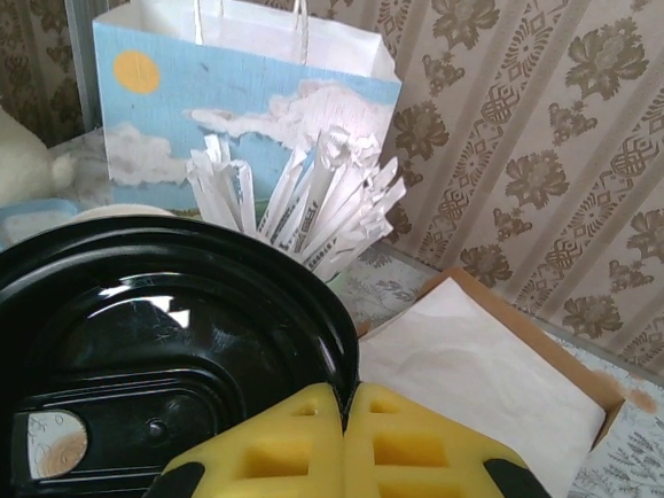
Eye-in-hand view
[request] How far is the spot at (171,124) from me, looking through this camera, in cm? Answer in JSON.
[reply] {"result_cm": 32.8}
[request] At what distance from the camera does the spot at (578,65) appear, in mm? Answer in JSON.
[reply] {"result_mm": 420}
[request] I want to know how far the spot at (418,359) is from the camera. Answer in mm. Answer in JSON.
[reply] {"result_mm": 425}
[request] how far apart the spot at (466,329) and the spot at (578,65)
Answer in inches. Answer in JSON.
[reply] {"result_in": 11.1}
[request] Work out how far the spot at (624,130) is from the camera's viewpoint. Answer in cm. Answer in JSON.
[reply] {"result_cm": 43.2}
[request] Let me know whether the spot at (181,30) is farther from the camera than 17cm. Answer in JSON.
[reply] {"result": true}
